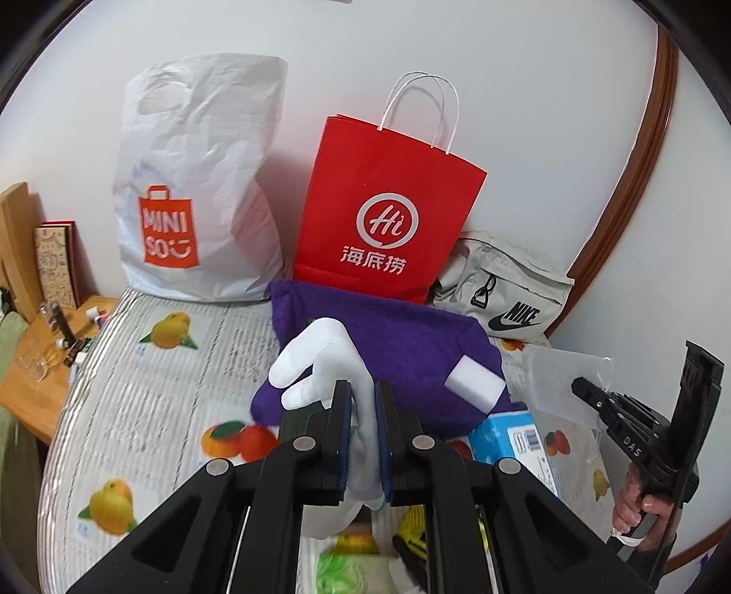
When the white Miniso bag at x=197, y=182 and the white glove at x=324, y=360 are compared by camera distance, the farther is the white Miniso bag.
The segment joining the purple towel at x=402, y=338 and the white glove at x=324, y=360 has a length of 32cm.
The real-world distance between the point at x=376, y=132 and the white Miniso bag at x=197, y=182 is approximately 21cm.
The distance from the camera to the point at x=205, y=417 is 26cm.
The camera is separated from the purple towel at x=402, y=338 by 44cm.
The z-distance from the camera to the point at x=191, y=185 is 22cm.
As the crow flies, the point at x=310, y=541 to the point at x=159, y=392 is 23cm.
